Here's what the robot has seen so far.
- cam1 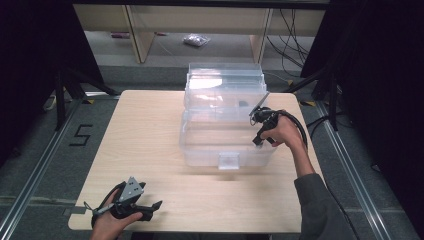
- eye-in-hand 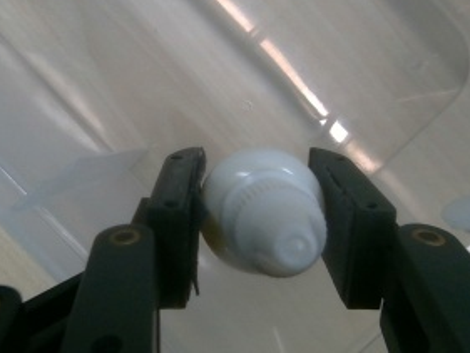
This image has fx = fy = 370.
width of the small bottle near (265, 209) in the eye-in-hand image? 2.7 cm.
